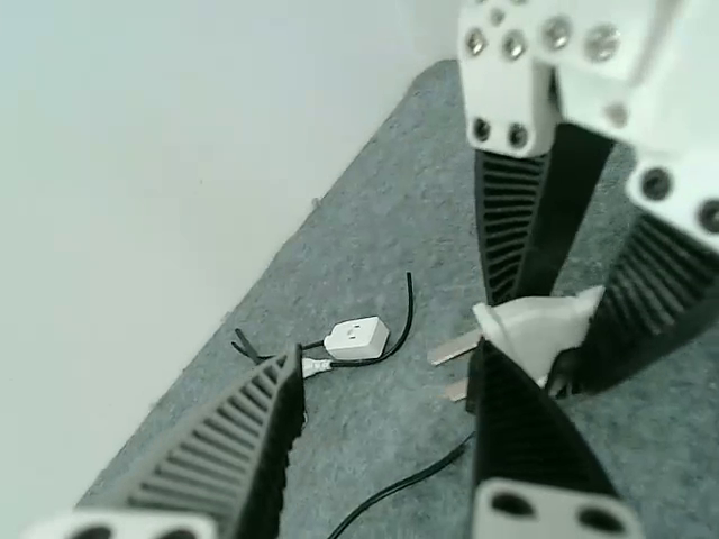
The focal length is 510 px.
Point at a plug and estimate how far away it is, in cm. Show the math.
Pixel: (353, 339)
Opposite edges: (355, 320), (357, 358)
Size in pixels = sqrt((357 - 355)^2 + (358 - 320)^2) = 38 px
Real size: about 3.2 cm
Distance = focal length * real size / size in pixels = 510 * 3.2 / 38 = 42.9 cm
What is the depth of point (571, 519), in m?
0.072
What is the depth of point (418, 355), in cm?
38.8
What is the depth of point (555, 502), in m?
0.075
